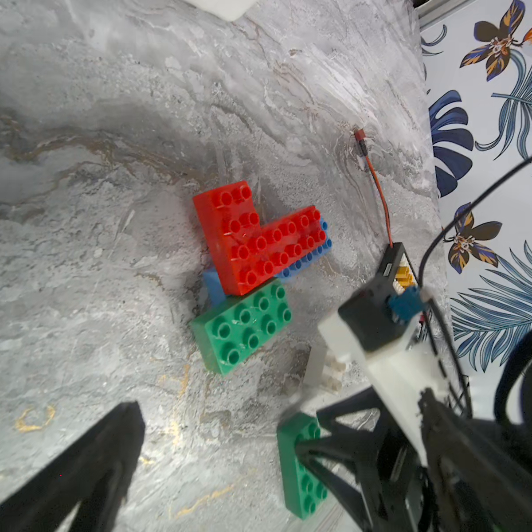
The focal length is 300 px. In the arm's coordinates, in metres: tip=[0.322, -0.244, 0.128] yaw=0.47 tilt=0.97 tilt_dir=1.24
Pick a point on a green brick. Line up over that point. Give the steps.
Green brick: at (233, 329)
Where the gripper would land: (139, 364)
Offset right in the picture ≈ 0.037 m
Offset up in the picture ≈ 0.019 m
Picture right, in the arm's axes = (cos(yaw), sin(yaw)) = (cos(0.47), sin(0.47)) = (0.892, 0.453)
Picture up, in the arm's axes = (-sin(yaw), cos(yaw)) = (-0.453, 0.892)
Move = offset right * picture right + offset up * picture up = 0.037 * (0.892, 0.453) + 0.019 * (-0.453, 0.892) = (0.024, 0.034) m
New position = tip + move = (0.322, -0.244) + (0.024, 0.034) = (0.346, -0.210) m
Length of the move = sqrt(0.024^2 + 0.034^2) = 0.042 m
Lined up to begin with (within 0.02 m)? 0.042 >= 0.02, so no
